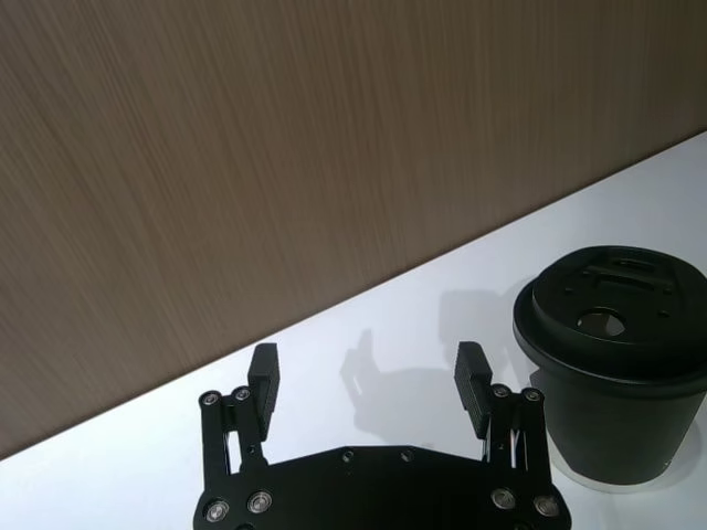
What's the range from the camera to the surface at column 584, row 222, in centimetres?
45.0 centimetres
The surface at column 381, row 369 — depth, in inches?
13.1 inches
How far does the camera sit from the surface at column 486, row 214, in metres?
0.473 metres
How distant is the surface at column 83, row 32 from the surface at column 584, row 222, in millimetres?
458 millimetres
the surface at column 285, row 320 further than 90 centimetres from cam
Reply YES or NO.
NO
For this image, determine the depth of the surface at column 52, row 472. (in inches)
12.4 inches
